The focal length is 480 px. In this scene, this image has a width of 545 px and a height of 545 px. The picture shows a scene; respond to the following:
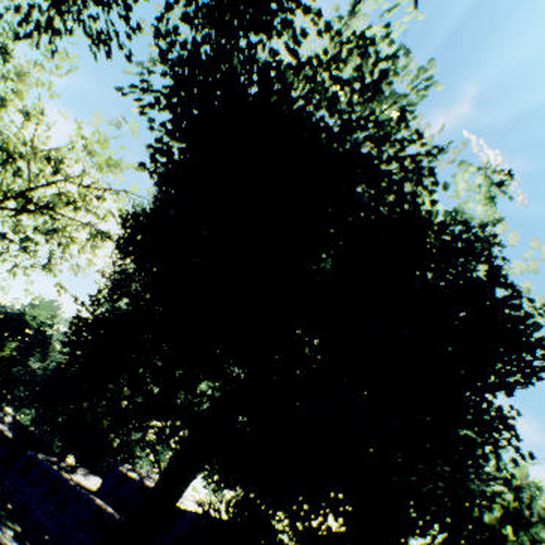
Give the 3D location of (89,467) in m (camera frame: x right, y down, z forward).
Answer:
(-29.61, 31.63, 69.84)

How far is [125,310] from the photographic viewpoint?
1324 inches

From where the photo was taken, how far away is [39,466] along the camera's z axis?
44.7 m

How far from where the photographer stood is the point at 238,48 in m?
16.8

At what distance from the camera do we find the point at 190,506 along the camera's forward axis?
35.6 metres

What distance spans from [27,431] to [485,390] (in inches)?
2113

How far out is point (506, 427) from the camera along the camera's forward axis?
19207 mm

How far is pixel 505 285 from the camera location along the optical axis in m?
20.4

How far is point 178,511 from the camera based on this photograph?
35.0 m

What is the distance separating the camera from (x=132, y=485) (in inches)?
1521

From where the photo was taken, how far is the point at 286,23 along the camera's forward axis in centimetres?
1470

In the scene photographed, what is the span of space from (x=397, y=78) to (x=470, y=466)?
15924 mm

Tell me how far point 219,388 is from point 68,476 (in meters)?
17.9

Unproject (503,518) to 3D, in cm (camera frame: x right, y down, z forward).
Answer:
(1356, 1483, 2873)

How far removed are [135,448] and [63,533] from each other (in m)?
36.7

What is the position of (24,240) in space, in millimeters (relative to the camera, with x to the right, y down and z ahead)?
(-16457, -2039, 30383)
